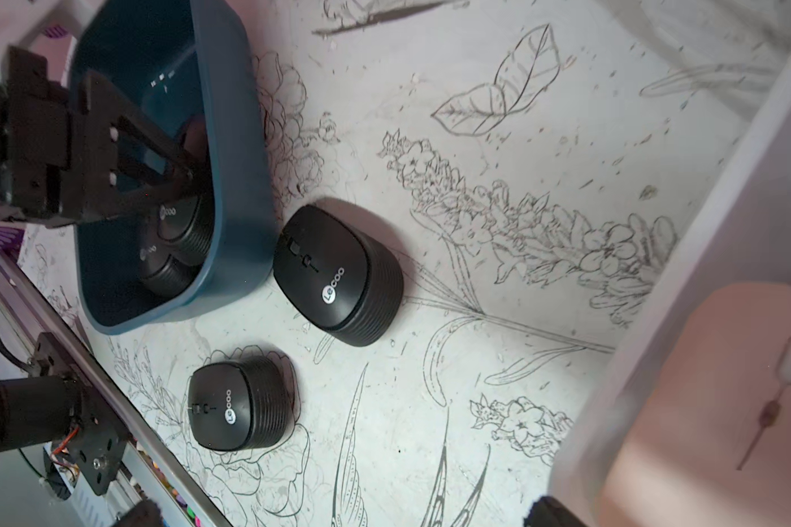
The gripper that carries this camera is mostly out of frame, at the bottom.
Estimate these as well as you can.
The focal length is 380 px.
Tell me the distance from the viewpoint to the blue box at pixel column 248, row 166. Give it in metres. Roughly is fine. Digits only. 0.25
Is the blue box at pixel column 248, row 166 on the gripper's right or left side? left
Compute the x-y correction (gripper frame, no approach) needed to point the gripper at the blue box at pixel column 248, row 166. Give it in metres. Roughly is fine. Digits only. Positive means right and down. (-0.06, -0.05)
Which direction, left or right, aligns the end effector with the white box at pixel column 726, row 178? right
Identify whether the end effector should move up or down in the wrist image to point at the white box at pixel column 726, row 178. up
